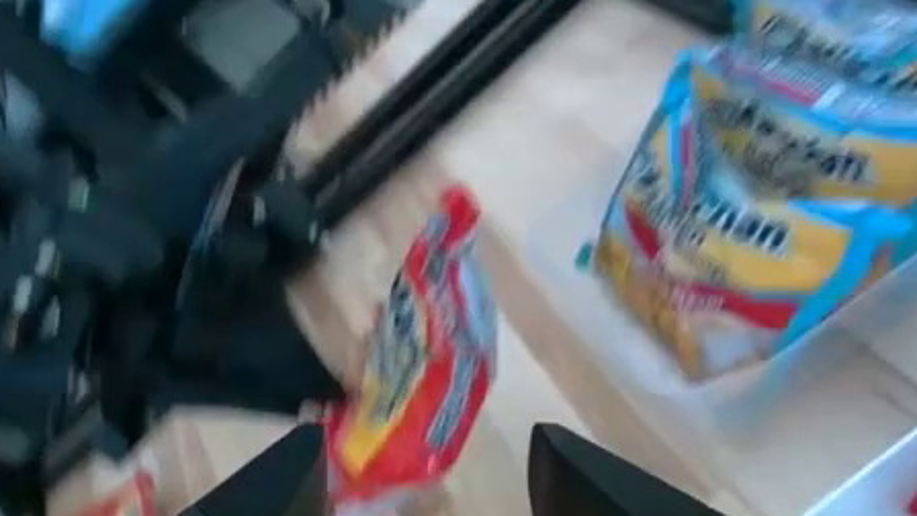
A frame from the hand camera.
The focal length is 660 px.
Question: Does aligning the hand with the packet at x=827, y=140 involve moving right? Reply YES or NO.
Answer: YES

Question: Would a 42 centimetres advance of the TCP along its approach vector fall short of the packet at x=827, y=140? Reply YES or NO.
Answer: NO

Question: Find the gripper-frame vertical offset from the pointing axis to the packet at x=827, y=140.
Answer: 3.8 centimetres up

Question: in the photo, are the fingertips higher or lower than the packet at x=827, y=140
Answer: lower

